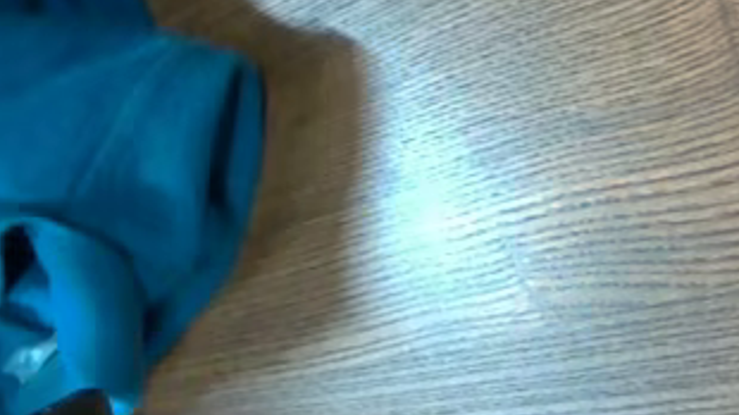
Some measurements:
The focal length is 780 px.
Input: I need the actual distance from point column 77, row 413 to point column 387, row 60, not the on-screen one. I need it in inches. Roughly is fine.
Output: Close to 7 inches.
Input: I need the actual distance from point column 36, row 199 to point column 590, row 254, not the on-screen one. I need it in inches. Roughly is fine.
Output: Close to 7 inches.
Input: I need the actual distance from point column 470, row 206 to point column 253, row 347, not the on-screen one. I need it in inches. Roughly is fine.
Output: Close to 4 inches.
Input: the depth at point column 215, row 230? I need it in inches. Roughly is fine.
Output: Point column 215, row 230 sits about 11 inches away.
